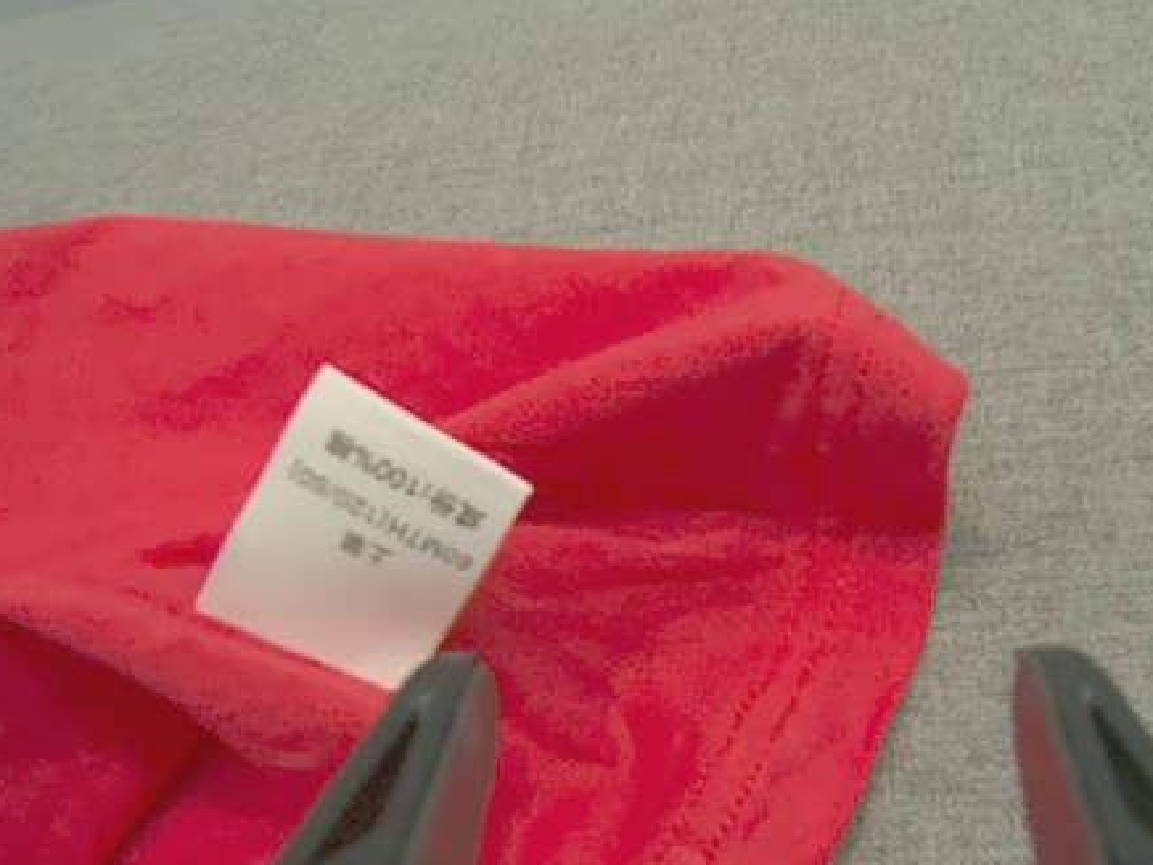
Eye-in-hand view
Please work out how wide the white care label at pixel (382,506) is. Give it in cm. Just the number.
2.6
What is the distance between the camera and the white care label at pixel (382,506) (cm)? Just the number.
14.2
